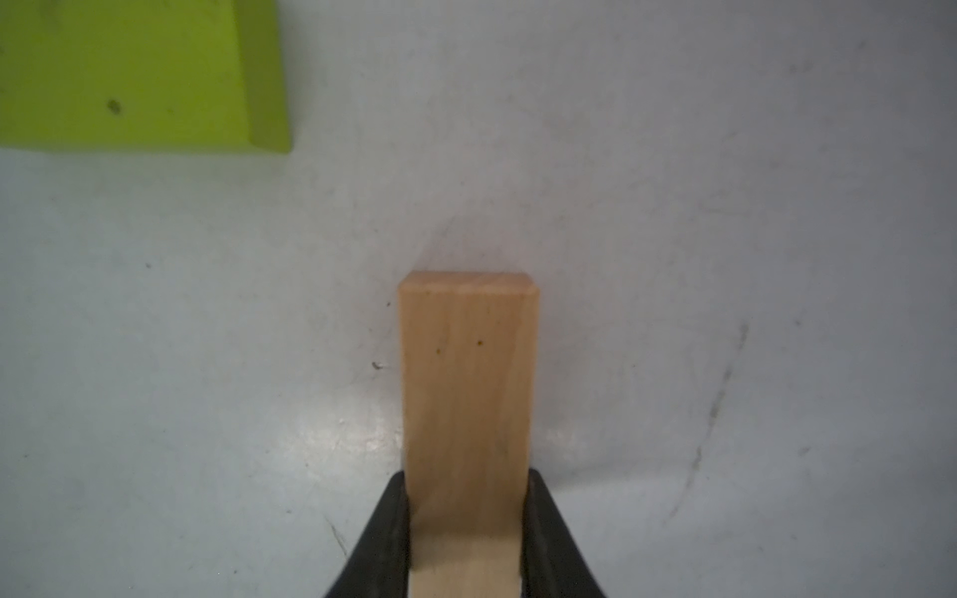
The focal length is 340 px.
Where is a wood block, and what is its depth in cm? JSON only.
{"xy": [466, 314], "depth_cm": 7.0}
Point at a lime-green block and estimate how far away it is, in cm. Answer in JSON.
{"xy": [121, 73], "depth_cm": 6.0}
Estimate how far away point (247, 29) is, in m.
0.06
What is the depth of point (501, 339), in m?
0.07
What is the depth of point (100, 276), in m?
0.08
